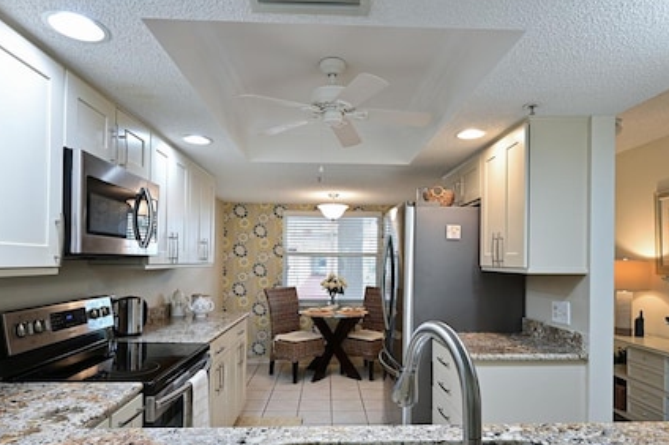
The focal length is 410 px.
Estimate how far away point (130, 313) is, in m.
2.684
